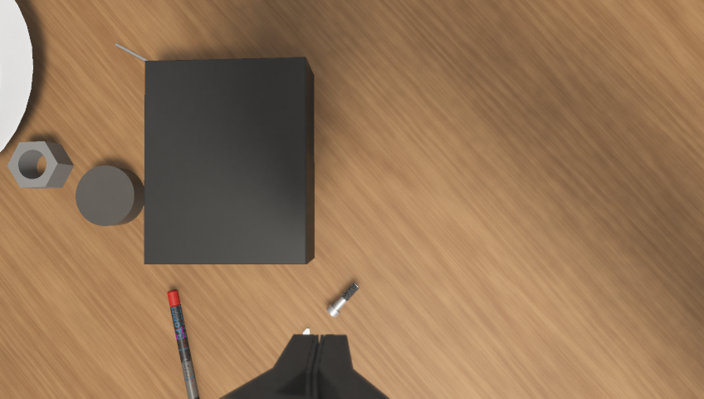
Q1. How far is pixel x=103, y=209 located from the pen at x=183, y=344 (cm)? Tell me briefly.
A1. Going straight from pixel x=103, y=209 to the pen at x=183, y=344 covers 11 cm.

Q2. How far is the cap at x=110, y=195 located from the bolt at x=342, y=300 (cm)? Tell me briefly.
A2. Going straight from the cap at x=110, y=195 to the bolt at x=342, y=300 covers 18 cm.

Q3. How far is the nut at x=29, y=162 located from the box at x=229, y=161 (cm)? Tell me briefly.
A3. Going straight from the nut at x=29, y=162 to the box at x=229, y=161 covers 16 cm.

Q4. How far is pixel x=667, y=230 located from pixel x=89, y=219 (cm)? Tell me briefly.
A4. Going straight from pixel x=667, y=230 to pixel x=89, y=219 covers 40 cm.

